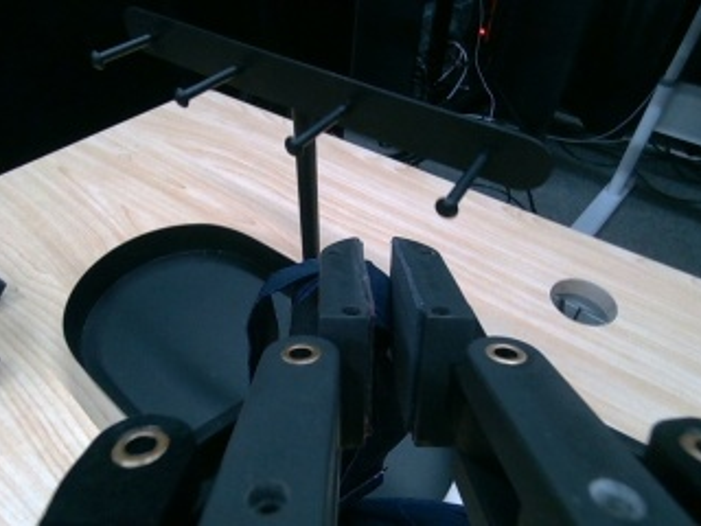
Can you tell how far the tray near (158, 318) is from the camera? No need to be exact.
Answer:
35 centimeters.
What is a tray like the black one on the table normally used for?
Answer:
Holding small items
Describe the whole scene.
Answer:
A black two-fingered gripper reaches over a light wood-grain table, with some dark blue fabric near its fingertips. On the table are a black rounded tray and a black stand with a row of pegs, and there is a round hole on the right. The background is dark, with cables and a small red light.
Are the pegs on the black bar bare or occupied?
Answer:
Bare
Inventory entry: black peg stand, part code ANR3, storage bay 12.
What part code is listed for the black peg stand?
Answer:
ANR3
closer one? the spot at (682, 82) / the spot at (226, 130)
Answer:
The spot at (226, 130).
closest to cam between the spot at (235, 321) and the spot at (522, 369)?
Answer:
The spot at (522, 369).
